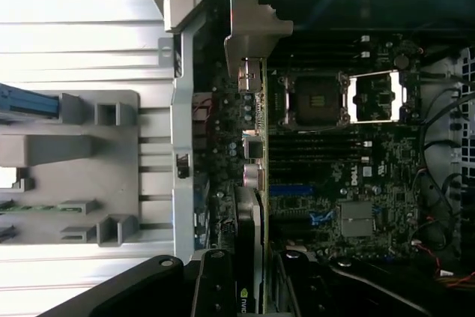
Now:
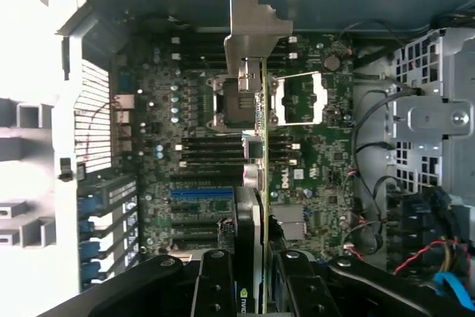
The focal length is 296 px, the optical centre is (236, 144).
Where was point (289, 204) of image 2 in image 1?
[358, 201]
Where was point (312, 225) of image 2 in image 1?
[380, 221]
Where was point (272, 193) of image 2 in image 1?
[341, 190]
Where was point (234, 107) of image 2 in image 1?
[306, 105]
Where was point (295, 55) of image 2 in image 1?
[368, 54]
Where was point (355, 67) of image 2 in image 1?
[421, 66]
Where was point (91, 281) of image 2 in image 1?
hidden
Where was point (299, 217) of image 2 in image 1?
[368, 214]
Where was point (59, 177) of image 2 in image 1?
[177, 173]
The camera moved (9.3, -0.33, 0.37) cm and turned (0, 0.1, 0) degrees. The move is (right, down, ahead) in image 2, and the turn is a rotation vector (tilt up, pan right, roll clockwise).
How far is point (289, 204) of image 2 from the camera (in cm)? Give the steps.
In image 1: (358, 201)
Lens distortion: small
Without the rotation = (358, 201) rotated by (0, -0.1, 0) degrees = (357, 201)
Disparity in x = 357 − 289 = 68 px
Pixels from centre = 357 − 236 = 121 px
Depth = (focal length × move right − pixels from centre × move ahead) / disparity = (296 × 9.3 − 121 × 0.37) / 68 = (2752.8 − 44.77) / 68 = 2708.03 / 68 = 39.8 cm
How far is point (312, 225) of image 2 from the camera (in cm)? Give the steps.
In image 1: (380, 221)
Lens distortion: small
Without the rotation = (380, 221) rotated by (0, -0.1, 0) degrees = (379, 221)
Disparity in x = 379 − 312 = 67 px
Pixels from centre = 379 − 236 = 143 px
Depth = (focal length × move right − pixels from centre × move ahead) / disparity = (296 × 9.3 − 143 × 0.37) / 67 = (2752.8 − 52.91) / 67 = 2699.89 / 67 = 40.3 cm
